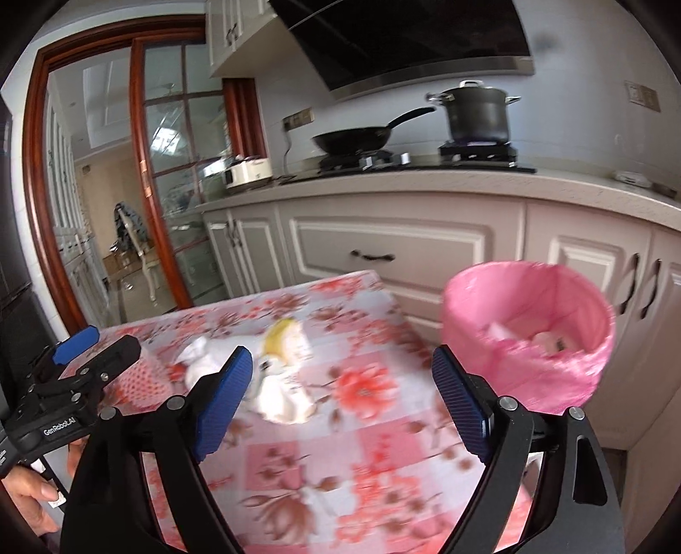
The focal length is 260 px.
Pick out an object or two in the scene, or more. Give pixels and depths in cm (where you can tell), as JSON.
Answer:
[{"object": "bin", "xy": [528, 337]}, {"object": "yellow scrap", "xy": [276, 339], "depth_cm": 30.4}, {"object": "floral table", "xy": [340, 468], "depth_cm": 19.3}]

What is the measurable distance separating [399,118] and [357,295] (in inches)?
23.36

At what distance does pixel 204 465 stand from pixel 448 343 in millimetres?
297

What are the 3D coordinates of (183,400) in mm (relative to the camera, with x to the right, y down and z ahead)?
(-54, 40, 70)

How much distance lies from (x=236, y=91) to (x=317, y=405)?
196.3cm

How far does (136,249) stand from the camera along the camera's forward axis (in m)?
2.16

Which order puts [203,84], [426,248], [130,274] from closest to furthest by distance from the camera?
1. [426,248]
2. [203,84]
3. [130,274]

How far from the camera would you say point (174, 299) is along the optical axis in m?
1.42

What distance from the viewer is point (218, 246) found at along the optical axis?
133.6 centimetres

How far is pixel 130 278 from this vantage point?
3380mm

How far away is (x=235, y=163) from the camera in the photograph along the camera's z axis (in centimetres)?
130.3

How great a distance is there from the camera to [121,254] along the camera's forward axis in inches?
149.03

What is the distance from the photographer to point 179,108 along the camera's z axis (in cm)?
116.2

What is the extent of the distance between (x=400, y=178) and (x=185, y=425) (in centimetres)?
54.1

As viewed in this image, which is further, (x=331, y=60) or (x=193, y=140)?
(x=193, y=140)

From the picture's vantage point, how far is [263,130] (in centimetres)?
154.0

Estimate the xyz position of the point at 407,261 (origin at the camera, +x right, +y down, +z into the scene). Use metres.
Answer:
(0.157, -0.048, 0.621)

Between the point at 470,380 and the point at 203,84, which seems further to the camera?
the point at 203,84
